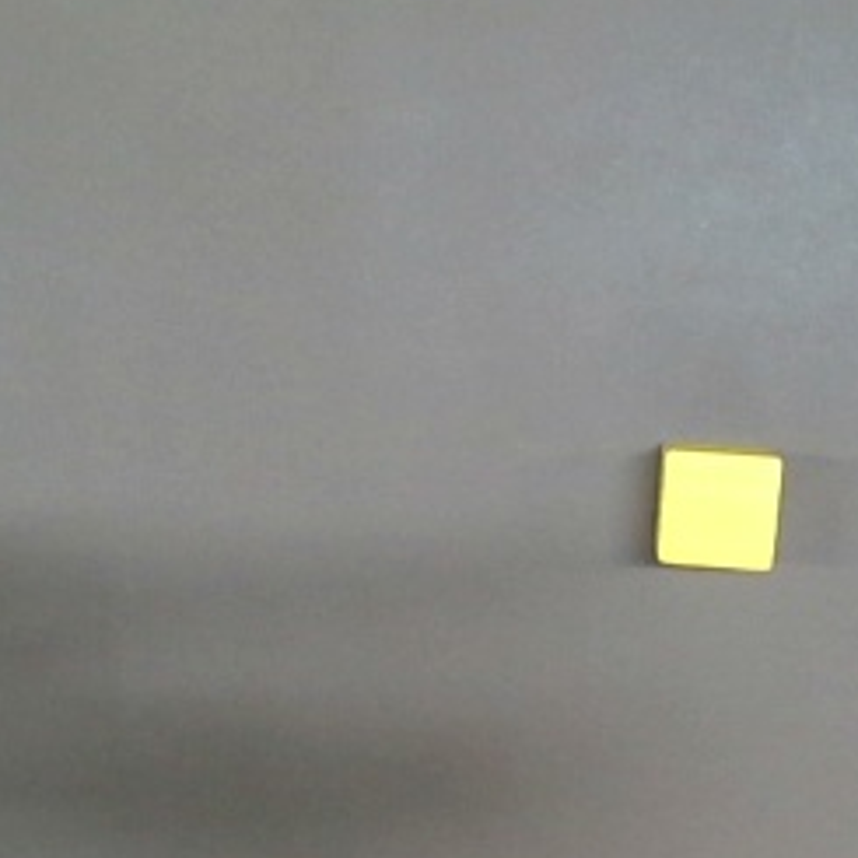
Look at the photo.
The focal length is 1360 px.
i wonder if the yellow block is wider than 0.026 m
Yes

